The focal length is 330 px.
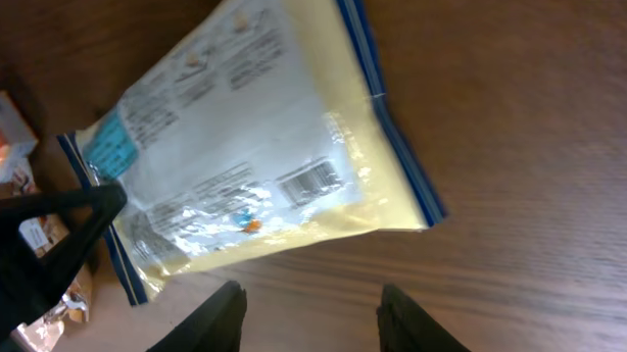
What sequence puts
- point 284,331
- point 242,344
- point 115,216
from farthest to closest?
point 242,344, point 284,331, point 115,216

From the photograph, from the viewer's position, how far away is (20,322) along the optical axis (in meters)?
0.173

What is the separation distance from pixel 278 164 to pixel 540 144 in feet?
0.381

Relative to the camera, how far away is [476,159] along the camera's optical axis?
0.155 m

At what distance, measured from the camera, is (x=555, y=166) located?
14.3 centimetres

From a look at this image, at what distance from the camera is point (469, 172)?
0.517 ft

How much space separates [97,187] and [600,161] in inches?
10.72

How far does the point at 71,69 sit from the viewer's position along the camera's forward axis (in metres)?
0.238

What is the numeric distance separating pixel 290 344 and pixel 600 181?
0.214 m

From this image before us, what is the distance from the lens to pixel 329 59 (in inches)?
5.66

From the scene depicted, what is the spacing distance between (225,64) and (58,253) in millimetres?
162

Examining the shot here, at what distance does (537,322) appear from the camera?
0.169m

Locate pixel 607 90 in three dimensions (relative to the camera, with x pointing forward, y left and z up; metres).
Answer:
(0.129, -0.113, 0.033)

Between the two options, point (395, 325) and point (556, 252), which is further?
point (556, 252)

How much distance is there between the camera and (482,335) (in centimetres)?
18.3

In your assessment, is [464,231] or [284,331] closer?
[464,231]

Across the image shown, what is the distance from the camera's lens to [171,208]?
19.2 centimetres

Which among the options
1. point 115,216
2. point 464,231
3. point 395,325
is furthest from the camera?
point 115,216

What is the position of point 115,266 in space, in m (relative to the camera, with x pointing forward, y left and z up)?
(0.274, 0.166, -0.076)

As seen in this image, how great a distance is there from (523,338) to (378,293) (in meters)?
0.078

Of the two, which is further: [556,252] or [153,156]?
[153,156]

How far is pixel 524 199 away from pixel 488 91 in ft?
0.173

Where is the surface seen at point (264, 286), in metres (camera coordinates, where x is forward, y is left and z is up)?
(0.235, 0.035, -0.079)
